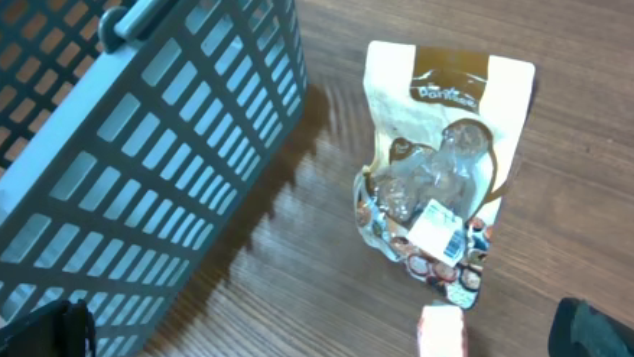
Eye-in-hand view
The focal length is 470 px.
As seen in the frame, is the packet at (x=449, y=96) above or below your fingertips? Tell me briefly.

The packet at (x=449, y=96) appears above the fingertips in the frame.

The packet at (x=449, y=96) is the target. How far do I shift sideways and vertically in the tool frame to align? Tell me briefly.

The gripper should go 120 mm right and 62 mm down.

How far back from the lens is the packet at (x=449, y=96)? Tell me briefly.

I'd say 421 mm.

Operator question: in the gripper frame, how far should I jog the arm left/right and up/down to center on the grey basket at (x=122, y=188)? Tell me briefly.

Go 110 mm left and 59 mm down.

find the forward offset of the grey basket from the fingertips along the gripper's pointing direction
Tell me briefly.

Close to 159 mm.

